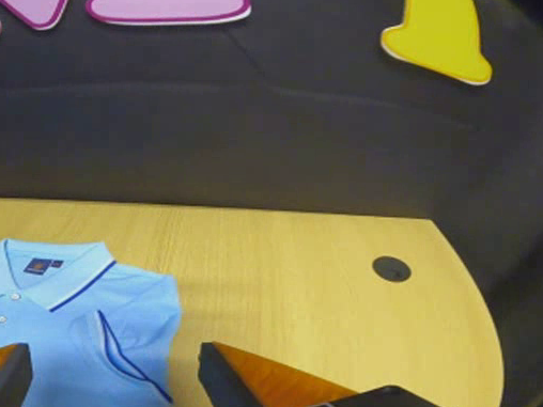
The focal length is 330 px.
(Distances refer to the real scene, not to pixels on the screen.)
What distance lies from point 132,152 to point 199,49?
0.612 feet

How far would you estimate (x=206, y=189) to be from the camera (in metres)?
0.471

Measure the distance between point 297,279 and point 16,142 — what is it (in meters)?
0.433

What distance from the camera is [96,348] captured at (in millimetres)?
233

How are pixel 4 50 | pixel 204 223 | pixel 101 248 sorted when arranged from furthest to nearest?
pixel 204 223
pixel 101 248
pixel 4 50

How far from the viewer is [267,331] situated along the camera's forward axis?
1.042 feet

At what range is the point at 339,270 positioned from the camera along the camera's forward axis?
0.437 metres

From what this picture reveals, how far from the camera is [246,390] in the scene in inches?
3.96

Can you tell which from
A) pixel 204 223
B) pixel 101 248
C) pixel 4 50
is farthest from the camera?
pixel 204 223

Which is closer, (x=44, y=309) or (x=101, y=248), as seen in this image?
(x=44, y=309)

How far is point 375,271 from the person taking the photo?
454 millimetres

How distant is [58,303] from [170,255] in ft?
0.516

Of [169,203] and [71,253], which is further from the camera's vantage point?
[169,203]

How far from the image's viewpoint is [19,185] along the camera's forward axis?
1.283 ft

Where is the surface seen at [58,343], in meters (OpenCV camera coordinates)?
(-0.184, 0.150, 0.223)

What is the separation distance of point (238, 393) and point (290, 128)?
36.8 cm

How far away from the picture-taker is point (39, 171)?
1.249 feet

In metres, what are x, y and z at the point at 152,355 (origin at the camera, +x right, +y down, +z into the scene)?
(-0.097, 0.158, 0.251)

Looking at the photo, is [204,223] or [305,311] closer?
[305,311]

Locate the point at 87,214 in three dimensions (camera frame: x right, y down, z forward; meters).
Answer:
(-0.271, 0.016, 0.421)

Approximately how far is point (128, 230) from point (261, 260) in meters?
0.189

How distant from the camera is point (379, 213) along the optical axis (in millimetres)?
579

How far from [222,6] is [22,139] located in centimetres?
33.3
